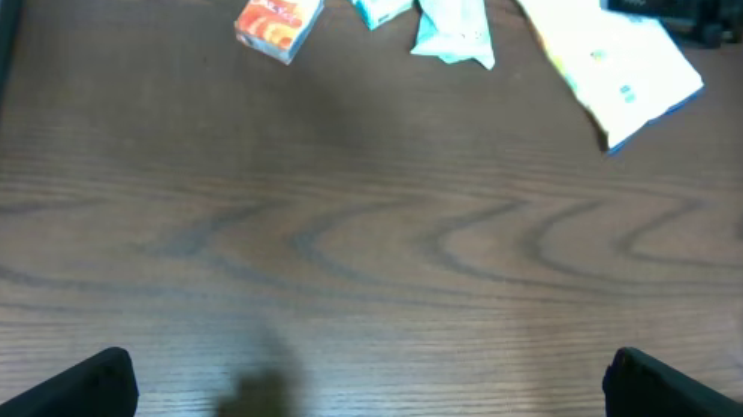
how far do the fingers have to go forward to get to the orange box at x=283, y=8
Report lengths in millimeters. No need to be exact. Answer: 380 mm
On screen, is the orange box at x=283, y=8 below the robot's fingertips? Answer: No
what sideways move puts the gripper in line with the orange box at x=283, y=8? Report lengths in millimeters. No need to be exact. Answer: Left 70 mm
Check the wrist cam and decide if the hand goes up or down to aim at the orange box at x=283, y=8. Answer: Up
